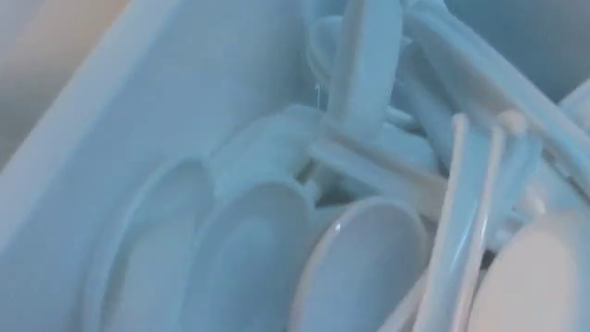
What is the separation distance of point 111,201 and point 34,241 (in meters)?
0.028

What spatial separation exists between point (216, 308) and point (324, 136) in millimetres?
60

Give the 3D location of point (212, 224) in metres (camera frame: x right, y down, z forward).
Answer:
(-0.024, 0.017, 0.239)

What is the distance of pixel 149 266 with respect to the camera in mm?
235

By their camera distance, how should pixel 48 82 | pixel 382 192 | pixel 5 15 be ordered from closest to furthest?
pixel 5 15 < pixel 382 192 < pixel 48 82

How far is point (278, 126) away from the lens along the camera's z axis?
0.840 ft

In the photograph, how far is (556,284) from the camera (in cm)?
20.2

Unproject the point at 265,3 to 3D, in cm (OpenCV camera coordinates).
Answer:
(-0.9, -4.9, 25.8)

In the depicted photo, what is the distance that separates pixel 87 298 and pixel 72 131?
0.052 m

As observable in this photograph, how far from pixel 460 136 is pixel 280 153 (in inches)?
2.09

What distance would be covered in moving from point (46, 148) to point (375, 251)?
9.0 centimetres

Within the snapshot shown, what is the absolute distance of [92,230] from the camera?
229 millimetres

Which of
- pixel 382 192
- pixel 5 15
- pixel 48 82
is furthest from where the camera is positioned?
pixel 48 82

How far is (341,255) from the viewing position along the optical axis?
0.225 meters

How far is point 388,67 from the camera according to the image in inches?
10.08

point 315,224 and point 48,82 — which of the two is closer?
point 315,224

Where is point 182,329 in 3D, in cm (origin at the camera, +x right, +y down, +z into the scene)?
(-3.2, 4.7, 23.5)

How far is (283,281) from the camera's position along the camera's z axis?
0.241 m

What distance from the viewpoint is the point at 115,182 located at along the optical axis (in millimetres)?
229

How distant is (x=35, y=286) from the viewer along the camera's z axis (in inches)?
8.59

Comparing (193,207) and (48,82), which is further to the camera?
(48,82)

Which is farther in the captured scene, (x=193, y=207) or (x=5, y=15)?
(x=193, y=207)
